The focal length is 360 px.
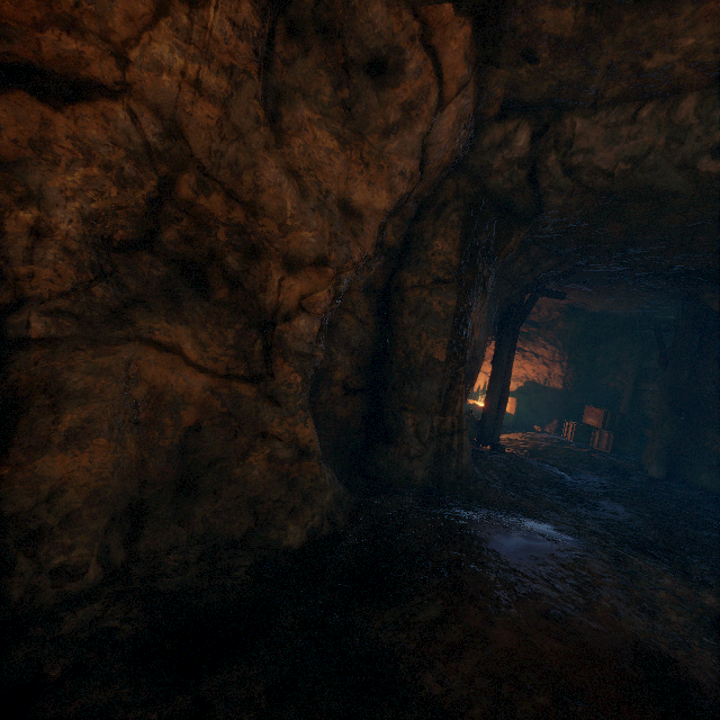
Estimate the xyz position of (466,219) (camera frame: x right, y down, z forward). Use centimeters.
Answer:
(153, -202, 518)

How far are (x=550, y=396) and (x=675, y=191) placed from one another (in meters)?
9.61

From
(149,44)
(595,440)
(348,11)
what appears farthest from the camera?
(595,440)

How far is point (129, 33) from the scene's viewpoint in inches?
90.6

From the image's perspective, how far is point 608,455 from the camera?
34.1 ft

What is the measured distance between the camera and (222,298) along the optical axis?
3848 millimetres

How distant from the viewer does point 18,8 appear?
1899mm

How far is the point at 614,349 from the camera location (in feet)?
41.4

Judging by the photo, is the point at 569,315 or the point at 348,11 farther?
the point at 569,315

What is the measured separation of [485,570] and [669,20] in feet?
16.8

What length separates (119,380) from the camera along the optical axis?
9.18 feet

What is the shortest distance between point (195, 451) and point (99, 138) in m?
2.58

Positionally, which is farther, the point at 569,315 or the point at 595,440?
the point at 569,315

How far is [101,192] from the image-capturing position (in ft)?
9.47

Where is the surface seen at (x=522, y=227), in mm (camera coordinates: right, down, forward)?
(2750, -2236, 6090)

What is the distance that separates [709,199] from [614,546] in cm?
455

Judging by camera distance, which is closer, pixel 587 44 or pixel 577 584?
pixel 577 584

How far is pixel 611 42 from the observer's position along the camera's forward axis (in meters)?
3.47

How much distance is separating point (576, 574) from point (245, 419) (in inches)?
135

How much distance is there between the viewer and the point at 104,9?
7.07ft

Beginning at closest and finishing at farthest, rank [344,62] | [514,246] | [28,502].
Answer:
[28,502], [344,62], [514,246]

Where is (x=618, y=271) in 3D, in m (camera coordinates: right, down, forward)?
(5.75, -1.97, 8.02)

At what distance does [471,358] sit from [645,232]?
3.47 meters
